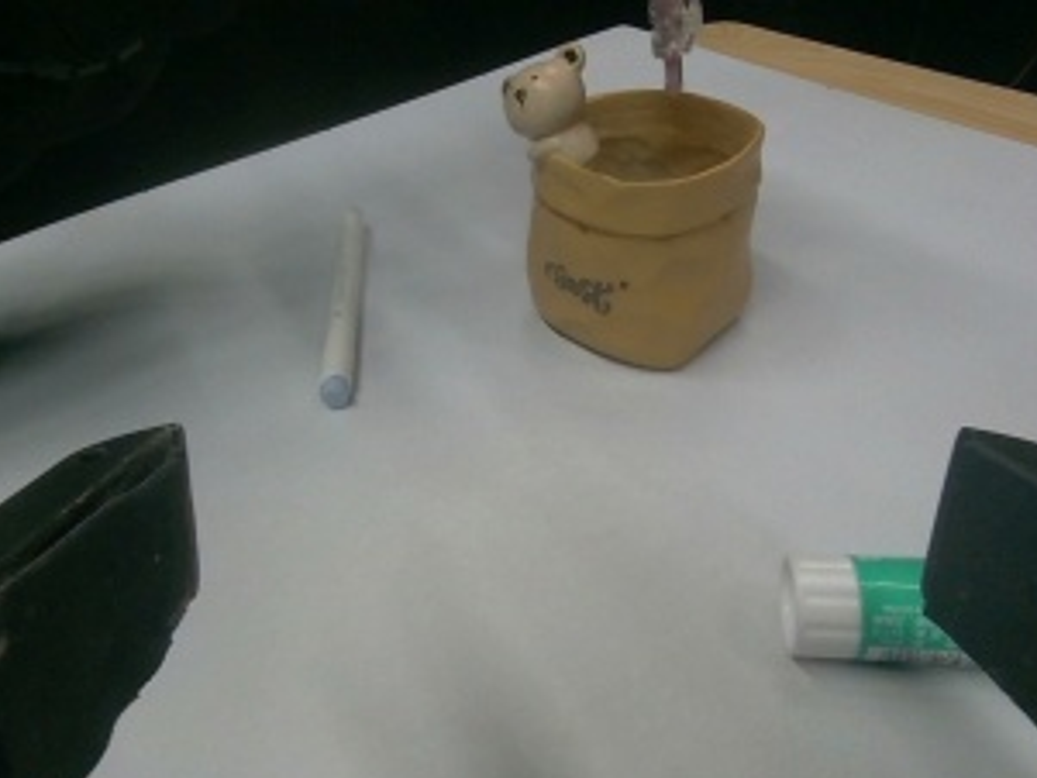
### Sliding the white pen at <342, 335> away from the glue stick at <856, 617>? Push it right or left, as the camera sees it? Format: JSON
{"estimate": "left"}

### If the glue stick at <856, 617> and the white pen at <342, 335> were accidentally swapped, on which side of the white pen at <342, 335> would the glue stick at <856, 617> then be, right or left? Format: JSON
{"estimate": "left"}

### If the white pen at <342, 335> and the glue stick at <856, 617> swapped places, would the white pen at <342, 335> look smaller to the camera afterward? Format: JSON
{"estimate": "no"}

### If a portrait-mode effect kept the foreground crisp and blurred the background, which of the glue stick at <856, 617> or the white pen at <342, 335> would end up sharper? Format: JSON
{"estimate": "the glue stick"}

